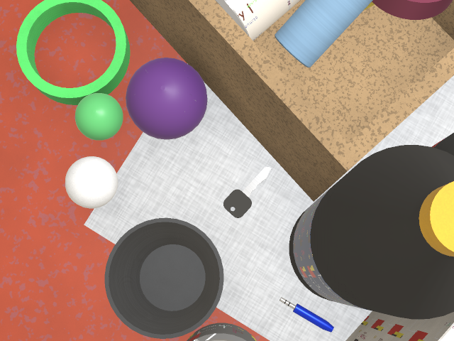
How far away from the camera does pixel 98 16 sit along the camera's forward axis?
1.989 ft

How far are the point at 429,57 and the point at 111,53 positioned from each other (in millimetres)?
278

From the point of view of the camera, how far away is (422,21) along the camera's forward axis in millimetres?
602

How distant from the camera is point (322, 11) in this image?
440 mm

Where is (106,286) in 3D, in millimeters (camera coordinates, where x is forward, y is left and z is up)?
(496, 88, -84)

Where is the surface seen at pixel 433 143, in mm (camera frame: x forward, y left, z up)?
(589, -178, 23)

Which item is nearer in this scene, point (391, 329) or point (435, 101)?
point (391, 329)

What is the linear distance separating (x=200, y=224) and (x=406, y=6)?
0.797 ft

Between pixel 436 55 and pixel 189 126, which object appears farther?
pixel 436 55

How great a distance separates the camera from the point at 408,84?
594 millimetres

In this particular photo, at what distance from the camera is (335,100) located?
59.2 centimetres

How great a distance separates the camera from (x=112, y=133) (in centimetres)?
56.9

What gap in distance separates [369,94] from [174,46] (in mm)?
174

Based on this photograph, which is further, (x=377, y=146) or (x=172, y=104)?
(x=377, y=146)

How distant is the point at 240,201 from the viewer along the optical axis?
579mm

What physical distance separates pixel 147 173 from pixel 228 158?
7.0cm

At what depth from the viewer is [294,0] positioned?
563mm
